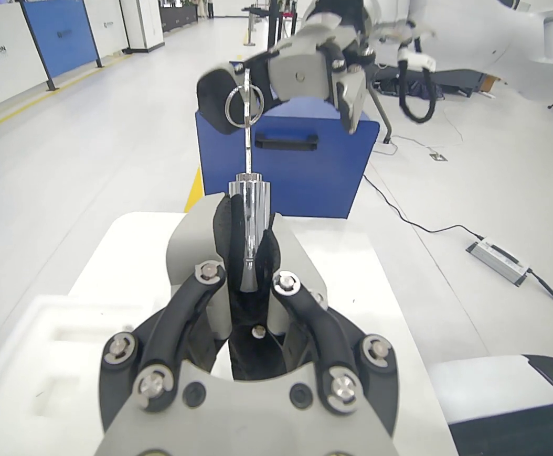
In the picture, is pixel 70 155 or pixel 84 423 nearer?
pixel 84 423

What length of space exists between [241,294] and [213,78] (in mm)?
182

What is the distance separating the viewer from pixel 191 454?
0.161ft

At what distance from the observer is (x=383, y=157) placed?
7.298 feet

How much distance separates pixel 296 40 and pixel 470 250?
167.4 cm

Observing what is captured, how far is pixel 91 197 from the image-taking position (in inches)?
58.79

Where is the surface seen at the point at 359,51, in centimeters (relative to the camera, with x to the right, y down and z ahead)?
(7.1, -15.0, 21.0)

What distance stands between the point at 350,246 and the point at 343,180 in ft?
0.55

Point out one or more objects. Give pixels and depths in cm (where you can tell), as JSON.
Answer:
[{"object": "blue box", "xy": [290, 168], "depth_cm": 59.8}, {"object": "ring", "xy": [243, 108]}, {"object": "key", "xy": [247, 142]}, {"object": "lock", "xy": [250, 216], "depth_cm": 12.3}, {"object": "power brick", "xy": [498, 259], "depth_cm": 137.4}]

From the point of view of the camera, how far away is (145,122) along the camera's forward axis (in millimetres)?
2323

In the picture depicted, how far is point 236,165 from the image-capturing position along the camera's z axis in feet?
1.95

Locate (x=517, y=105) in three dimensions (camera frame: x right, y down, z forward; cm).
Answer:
(363.8, -183.4, 377.5)

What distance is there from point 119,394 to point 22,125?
3528 millimetres

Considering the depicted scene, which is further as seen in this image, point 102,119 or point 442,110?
point 442,110

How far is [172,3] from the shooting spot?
5482 mm

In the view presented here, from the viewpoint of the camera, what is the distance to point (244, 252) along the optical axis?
0.12m

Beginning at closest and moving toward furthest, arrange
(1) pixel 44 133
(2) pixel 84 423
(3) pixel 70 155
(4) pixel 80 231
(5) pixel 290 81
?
1. (5) pixel 290 81
2. (2) pixel 84 423
3. (4) pixel 80 231
4. (3) pixel 70 155
5. (1) pixel 44 133

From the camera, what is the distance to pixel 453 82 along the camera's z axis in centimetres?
379.7
